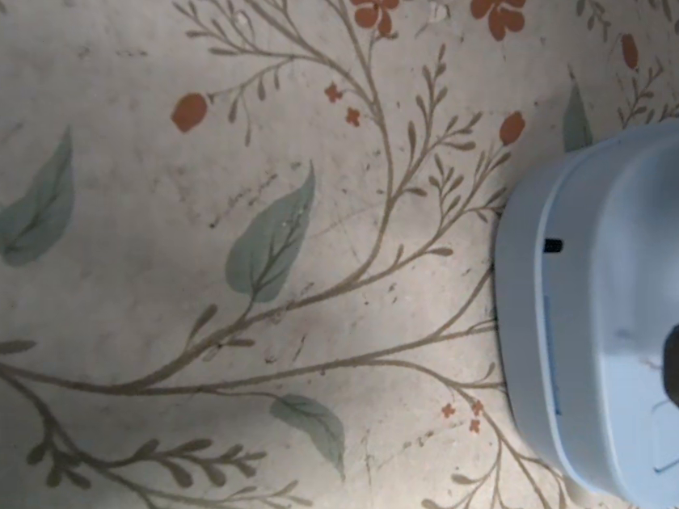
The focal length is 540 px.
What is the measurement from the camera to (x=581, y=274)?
120 mm

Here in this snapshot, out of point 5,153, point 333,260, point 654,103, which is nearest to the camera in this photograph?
point 5,153

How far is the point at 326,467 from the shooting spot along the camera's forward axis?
0.132 meters

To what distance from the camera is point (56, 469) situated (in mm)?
113

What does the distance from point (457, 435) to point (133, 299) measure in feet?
0.289

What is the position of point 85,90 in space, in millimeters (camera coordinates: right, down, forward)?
(-47, -28, 115)

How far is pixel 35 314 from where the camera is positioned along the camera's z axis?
113 millimetres

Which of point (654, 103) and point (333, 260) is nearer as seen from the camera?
point (333, 260)

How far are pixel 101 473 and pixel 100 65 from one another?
77 mm

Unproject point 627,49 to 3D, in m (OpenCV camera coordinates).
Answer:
(0.086, -0.056, 0.161)

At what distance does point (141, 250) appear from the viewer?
119 mm

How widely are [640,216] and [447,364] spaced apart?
0.059m

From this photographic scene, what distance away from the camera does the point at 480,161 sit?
0.475ft

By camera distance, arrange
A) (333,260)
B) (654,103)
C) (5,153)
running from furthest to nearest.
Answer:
(654,103) > (333,260) > (5,153)

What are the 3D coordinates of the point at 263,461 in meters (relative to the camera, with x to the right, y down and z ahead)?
(-0.017, 0.047, 0.127)

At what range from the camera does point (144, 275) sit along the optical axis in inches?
4.67

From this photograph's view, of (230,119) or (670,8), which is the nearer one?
(230,119)

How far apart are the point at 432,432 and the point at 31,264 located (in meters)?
0.099

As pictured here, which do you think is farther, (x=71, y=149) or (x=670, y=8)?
(x=670, y=8)

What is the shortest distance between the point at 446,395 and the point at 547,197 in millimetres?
55

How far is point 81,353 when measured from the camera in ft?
0.377

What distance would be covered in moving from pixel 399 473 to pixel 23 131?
10.9cm

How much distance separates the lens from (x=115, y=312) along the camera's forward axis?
0.117 metres
